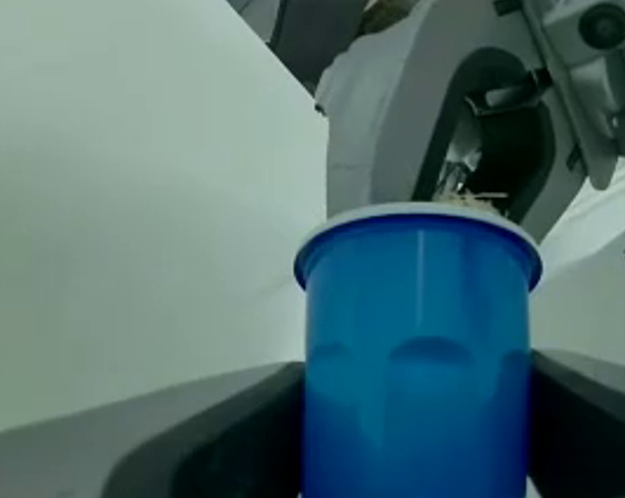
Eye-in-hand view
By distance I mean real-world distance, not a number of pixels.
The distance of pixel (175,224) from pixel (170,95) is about 0.11 metres.
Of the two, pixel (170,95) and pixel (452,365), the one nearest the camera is pixel (452,365).
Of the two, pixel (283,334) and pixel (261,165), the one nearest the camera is pixel (283,334).
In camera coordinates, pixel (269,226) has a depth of 0.28 metres.
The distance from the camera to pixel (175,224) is 0.23 metres.
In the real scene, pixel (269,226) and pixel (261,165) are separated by 0.06 metres, point to point.
